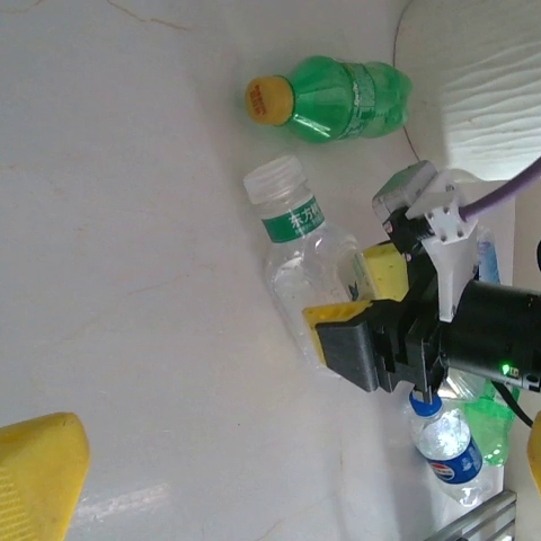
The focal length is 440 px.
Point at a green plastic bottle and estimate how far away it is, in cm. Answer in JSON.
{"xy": [329, 100], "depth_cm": 30.4}
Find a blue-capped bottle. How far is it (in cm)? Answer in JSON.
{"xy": [442, 438], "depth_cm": 46.8}
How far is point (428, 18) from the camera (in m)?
0.44
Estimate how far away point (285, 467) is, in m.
0.34
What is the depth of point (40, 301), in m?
0.22
